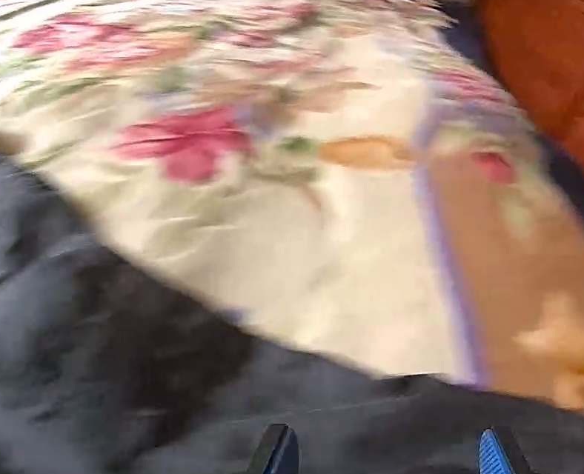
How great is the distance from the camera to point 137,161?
433 millimetres

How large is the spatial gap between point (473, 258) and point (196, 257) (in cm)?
21.8

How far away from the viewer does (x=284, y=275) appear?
13.59 inches

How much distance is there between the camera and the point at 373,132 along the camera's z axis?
498 millimetres

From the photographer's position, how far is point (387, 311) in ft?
1.05

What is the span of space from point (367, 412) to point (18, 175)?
0.38 m

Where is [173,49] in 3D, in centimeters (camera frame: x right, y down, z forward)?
(-19.2, -29.1, 66.4)

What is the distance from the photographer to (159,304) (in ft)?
1.01

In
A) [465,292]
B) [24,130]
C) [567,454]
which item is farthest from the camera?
[24,130]

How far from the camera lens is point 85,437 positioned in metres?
0.23

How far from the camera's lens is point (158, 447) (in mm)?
236

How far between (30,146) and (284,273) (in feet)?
1.04

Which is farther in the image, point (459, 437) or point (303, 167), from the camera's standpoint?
point (303, 167)

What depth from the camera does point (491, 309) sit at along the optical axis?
1.037 ft

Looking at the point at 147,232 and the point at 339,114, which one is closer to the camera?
the point at 147,232

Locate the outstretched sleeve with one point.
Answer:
[133, 364]

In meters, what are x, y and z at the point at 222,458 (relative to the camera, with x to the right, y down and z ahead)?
(-0.043, 0.120, 0.237)

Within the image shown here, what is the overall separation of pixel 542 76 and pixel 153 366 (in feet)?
2.75
